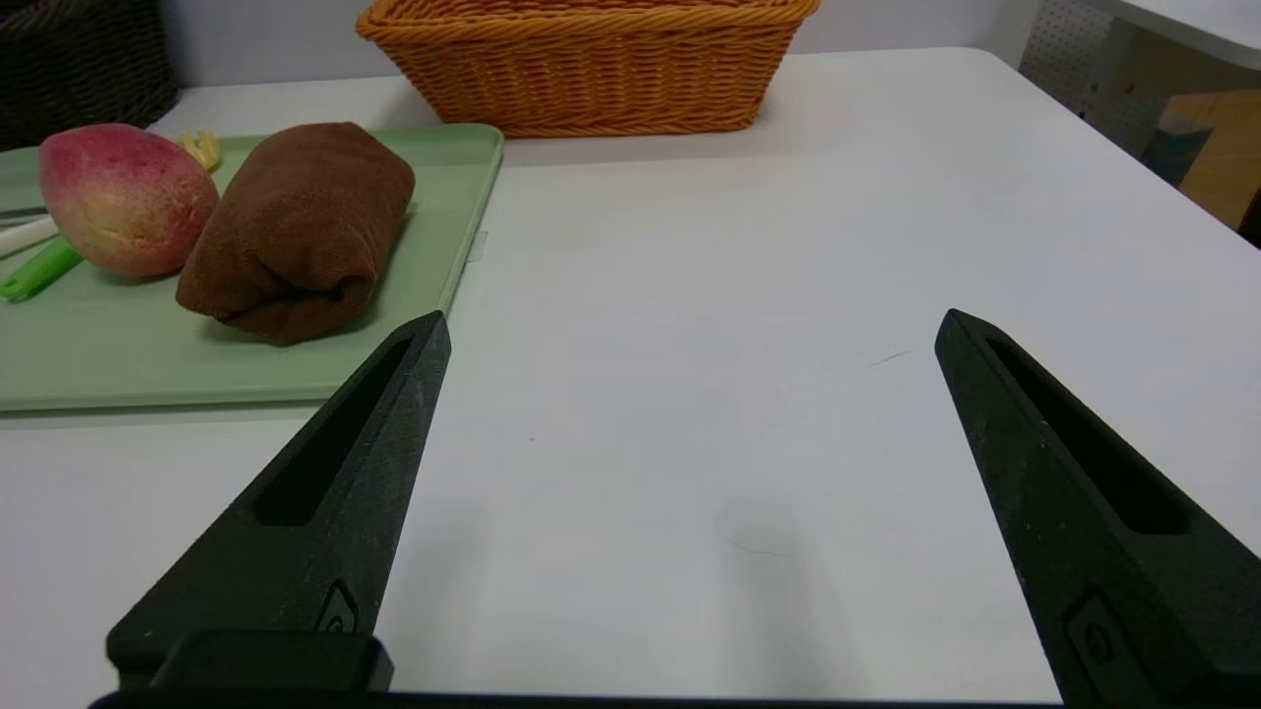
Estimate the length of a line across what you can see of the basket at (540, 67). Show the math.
Physical size ≈ 24.5 cm
Opposite edges: (400, 68), (776, 68)
Size in the image = 776 - 400 = 376 px
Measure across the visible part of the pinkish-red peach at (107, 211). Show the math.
Physical size ≈ 7.1 cm
Opposite edges: (83, 257), (151, 133)
Size in the image = sqrt((151 - 83)^2 + (257 - 133)^2) = 141 px
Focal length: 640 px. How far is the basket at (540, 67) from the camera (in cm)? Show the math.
Distance from the camera = focal length * physical size / size in the image = 640 * 24.5 / 376 = 41.7 cm
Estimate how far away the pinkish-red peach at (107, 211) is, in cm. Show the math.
Distance from the camera = focal length * physical size / size in the image = 640 * 7.1 / 141 = 32.2 cm
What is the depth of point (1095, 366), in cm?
26.4
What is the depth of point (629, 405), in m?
0.259
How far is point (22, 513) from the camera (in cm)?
23.1
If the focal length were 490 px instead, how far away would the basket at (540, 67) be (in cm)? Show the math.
Distance from the camera = focal length * physical size / size in the image = 490 * 24.5 / 376 = 31.9 cm
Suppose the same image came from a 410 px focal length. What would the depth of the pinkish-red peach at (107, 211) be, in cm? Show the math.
Distance from the camera = focal length * physical size / size in the image = 410 * 7.1 / 141 = 20.6 cm
